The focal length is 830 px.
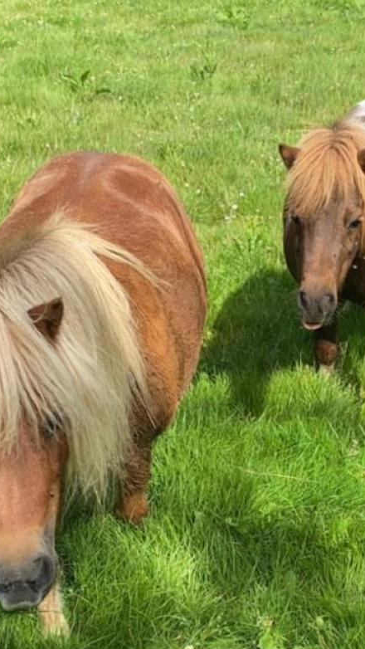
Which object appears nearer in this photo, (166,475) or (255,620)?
(255,620)

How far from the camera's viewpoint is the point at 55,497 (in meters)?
2.43

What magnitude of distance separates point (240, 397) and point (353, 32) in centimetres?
1050

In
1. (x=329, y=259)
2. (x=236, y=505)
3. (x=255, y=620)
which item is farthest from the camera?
(x=329, y=259)

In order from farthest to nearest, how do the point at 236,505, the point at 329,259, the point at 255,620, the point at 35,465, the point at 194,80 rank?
1. the point at 194,80
2. the point at 329,259
3. the point at 236,505
4. the point at 255,620
5. the point at 35,465

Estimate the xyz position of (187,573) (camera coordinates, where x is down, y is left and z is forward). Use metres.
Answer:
(0.93, -0.02, 3.02)

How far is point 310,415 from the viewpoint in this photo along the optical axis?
163 inches

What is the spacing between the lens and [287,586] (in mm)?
2910

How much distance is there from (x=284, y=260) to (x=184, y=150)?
270cm

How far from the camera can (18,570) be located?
2.20m

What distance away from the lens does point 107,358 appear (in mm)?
2700

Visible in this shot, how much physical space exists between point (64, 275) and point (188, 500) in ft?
3.90

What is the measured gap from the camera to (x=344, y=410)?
163 inches

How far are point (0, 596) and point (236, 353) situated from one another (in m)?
2.84

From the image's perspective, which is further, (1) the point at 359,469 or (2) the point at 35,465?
(1) the point at 359,469

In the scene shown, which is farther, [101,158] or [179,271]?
[101,158]

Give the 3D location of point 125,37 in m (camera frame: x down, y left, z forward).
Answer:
(-4.15, 0.80, 13.63)

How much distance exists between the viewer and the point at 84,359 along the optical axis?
8.23 ft

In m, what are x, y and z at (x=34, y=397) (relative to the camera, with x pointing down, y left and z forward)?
(0.21, 0.41, 2.34)

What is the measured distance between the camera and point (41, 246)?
2786 millimetres

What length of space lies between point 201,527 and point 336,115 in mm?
6889

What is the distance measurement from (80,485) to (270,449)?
1.42 meters

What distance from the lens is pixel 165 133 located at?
8.79 m
